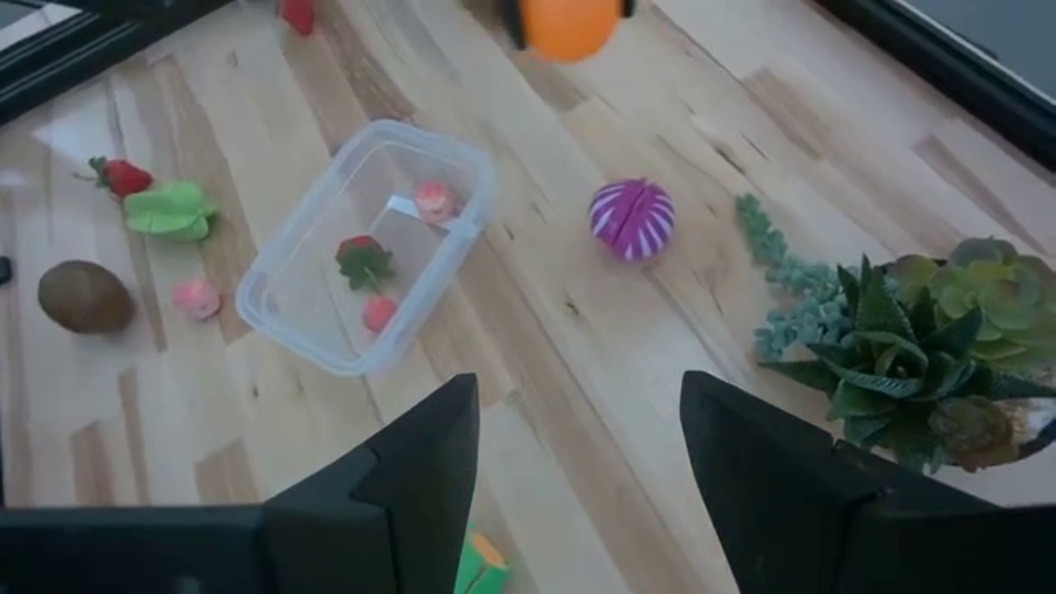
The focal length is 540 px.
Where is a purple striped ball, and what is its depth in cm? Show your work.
Pixel: (632, 207)
Edge pixels: (604, 188), (662, 246)
Size in pixels = sqrt((662 - 604)**2 + (246 - 188)**2) = 82 px
Actual size ~ 5.2 cm
Distance from the camera = focal length * actual size / size in pixels = 540 * 5.2 / 82 = 34.2 cm
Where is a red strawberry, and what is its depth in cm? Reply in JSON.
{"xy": [122, 179], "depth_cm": 46.5}
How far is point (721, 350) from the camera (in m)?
0.331
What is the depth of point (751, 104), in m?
0.400
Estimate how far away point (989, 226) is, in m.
0.330
